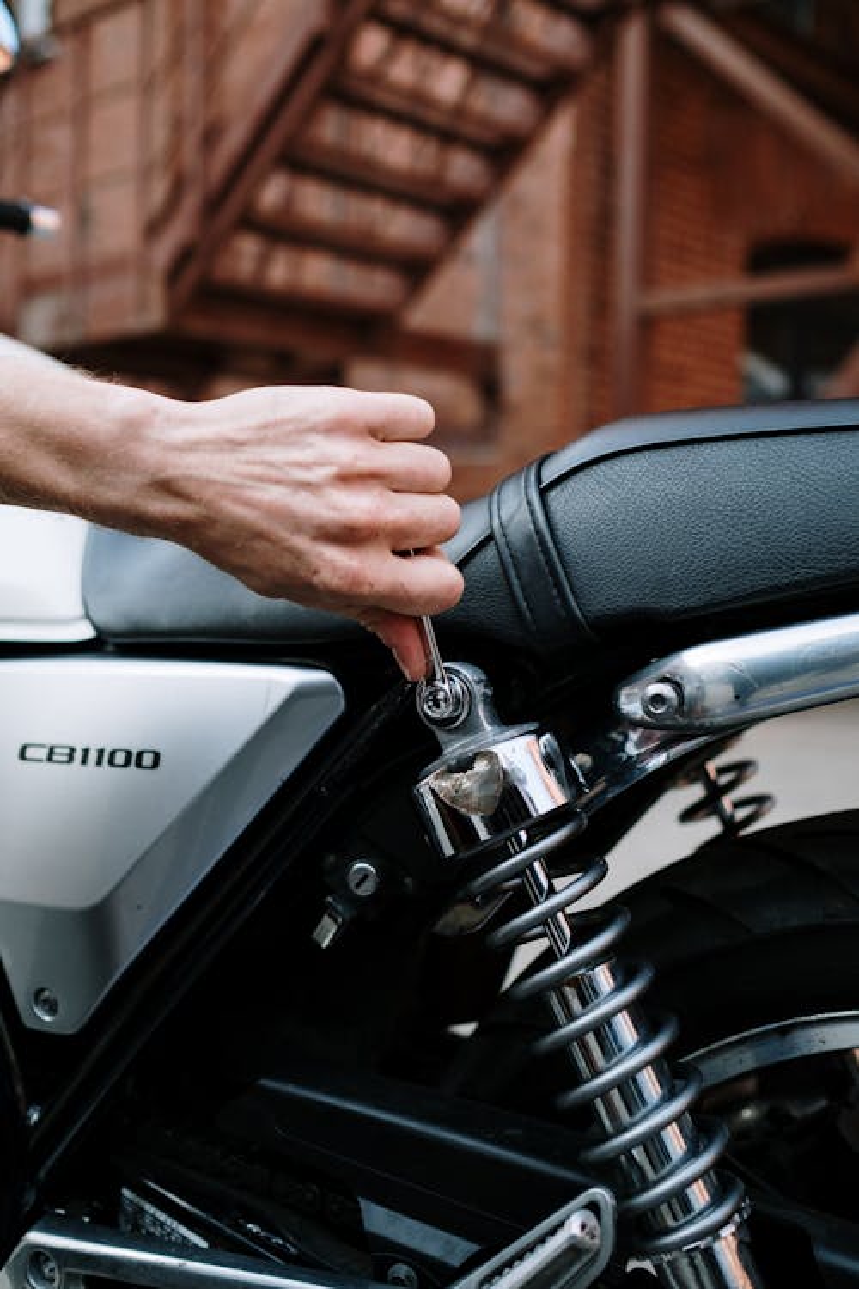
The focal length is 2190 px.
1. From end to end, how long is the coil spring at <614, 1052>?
Around 205 mm
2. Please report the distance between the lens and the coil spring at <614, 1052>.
Around 1008 mm
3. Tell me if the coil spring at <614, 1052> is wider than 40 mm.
Yes
